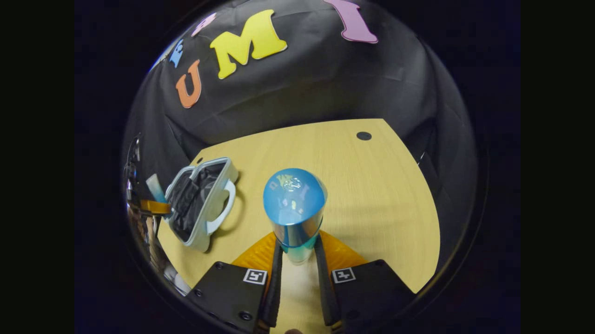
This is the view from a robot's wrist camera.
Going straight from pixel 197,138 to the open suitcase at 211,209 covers 31 inches.
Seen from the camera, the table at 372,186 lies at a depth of 11 inches.
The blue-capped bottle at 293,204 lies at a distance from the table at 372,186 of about 10 inches.
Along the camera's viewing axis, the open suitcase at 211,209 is 12 inches out.
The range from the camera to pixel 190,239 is 9 inches.
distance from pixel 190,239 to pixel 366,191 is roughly 16 inches
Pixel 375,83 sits 15 inches from the camera.
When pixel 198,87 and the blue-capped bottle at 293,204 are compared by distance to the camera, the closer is the blue-capped bottle at 293,204.
